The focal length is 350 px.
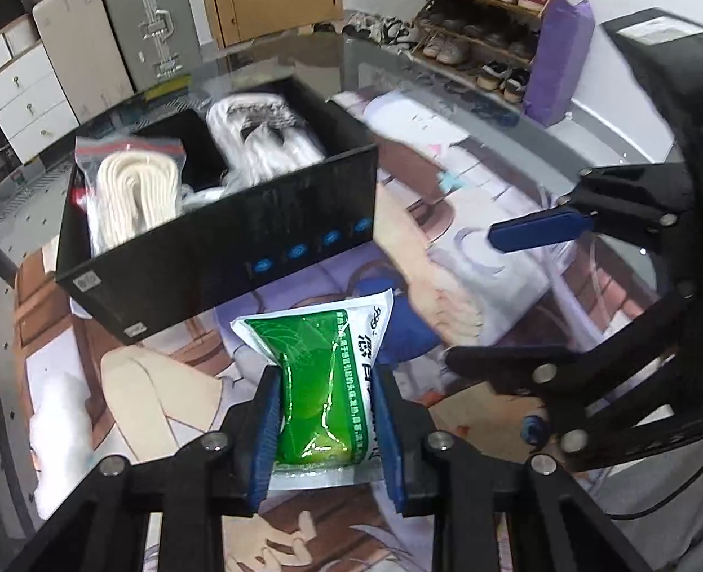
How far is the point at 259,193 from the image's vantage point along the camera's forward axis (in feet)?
0.49

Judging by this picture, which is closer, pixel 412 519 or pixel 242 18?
pixel 412 519

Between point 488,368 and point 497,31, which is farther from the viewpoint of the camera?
point 497,31

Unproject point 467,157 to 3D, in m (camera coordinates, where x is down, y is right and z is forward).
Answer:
(-0.112, 0.103, 0.277)

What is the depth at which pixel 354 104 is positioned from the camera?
0.33 meters

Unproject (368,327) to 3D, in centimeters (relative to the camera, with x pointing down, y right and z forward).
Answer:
(1.6, 0.7, 13.3)

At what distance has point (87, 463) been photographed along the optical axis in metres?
0.13

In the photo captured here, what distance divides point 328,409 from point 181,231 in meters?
0.10

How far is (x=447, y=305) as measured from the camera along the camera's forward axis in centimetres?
19.7

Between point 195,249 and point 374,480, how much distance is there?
12.9 cm

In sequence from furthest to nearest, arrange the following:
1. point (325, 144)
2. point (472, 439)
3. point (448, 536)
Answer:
point (325, 144) → point (472, 439) → point (448, 536)

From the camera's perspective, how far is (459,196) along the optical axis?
0.818 feet

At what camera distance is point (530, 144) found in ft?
0.99

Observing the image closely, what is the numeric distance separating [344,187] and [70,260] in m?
0.15

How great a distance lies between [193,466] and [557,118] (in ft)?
5.21

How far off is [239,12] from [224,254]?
7.116ft

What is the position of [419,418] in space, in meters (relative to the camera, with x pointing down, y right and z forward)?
(0.036, 0.019, 0.088)

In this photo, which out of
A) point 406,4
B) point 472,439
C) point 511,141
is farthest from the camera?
point 406,4

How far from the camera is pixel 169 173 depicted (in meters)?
0.18

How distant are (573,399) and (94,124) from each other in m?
0.62

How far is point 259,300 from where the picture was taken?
0.20m

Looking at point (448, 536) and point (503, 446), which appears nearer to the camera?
point (448, 536)

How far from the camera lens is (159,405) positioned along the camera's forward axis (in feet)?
0.53
